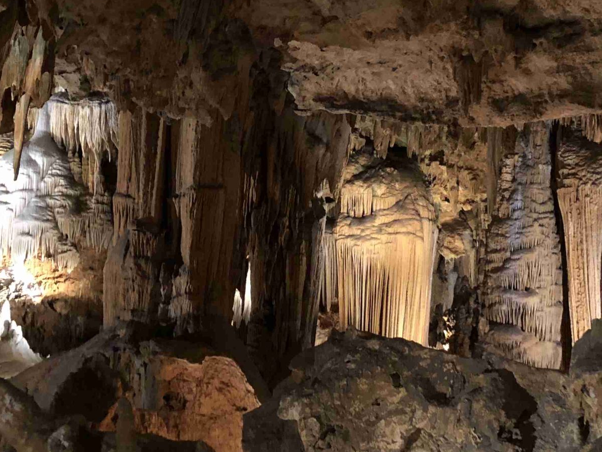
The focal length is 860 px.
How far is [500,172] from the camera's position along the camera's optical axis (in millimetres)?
7913

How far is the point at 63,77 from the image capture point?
942 cm

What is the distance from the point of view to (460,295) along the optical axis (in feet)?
29.6

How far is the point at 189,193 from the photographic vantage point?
7.29m

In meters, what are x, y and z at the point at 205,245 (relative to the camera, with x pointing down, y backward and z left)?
(0.14, -7.29, 0.77)

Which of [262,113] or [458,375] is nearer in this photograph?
[458,375]

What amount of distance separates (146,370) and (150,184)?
1.63 meters

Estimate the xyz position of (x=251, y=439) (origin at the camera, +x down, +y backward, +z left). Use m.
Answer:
(1.00, -4.32, 0.22)

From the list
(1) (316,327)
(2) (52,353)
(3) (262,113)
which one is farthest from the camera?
(2) (52,353)

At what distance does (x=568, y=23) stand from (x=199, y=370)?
12.5 ft

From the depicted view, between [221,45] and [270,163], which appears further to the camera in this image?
[270,163]

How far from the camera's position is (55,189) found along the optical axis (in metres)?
10.6

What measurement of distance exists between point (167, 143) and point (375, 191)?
90.2 inches

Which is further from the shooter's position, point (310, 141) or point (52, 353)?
point (52, 353)

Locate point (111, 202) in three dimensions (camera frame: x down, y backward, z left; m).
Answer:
(-0.31, -10.72, 2.24)

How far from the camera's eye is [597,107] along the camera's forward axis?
5450mm

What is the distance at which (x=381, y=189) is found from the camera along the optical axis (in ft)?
29.1

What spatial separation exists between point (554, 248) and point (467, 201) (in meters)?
1.33

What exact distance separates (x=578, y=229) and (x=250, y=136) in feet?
9.61

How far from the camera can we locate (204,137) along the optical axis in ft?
23.6

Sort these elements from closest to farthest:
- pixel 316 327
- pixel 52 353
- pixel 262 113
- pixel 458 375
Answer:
pixel 458 375 → pixel 262 113 → pixel 316 327 → pixel 52 353

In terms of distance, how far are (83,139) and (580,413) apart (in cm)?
829

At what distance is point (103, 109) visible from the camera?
10374 mm
